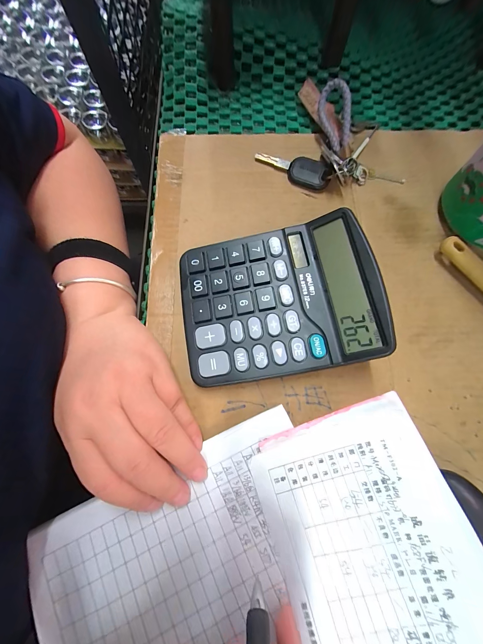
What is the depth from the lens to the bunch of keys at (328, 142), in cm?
24.0
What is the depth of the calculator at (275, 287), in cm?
18.8
